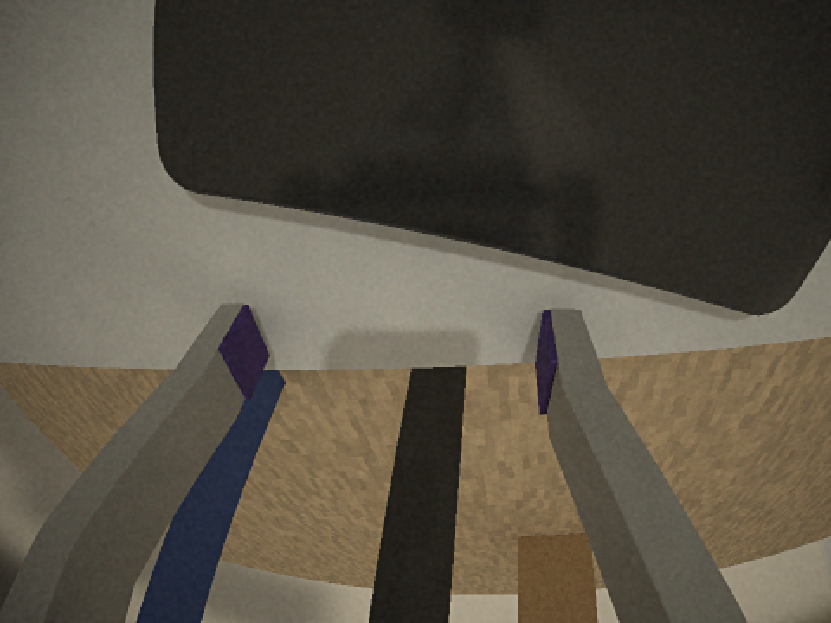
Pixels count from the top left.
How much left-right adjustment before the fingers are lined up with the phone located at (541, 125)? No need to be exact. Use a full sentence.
The lateral offset of the phone located at (541, 125) from the gripper fingertips is 33 mm right.
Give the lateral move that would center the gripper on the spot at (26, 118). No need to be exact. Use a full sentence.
The lateral shift required before the jaws line up with the spot at (26, 118) is 109 mm left.
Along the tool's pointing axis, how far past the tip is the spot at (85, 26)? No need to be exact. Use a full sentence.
The fingertips would come level with the spot at (85, 26) after a forward move of 6 mm.
